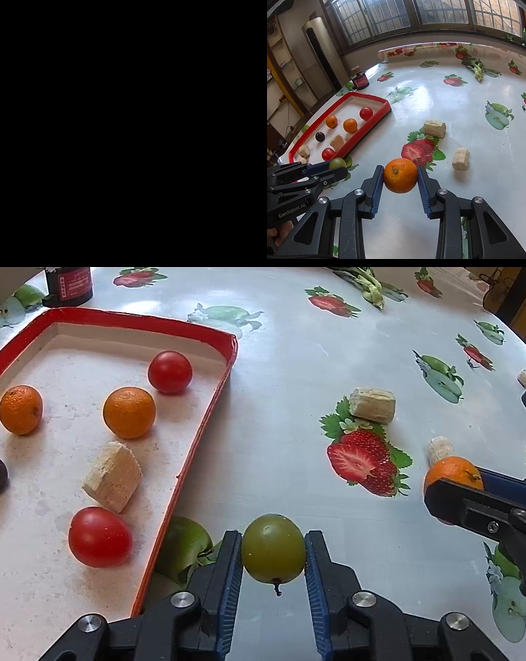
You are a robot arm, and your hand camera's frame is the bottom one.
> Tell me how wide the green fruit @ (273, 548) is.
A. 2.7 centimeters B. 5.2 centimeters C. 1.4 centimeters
A.
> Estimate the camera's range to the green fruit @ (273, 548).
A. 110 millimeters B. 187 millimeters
A.
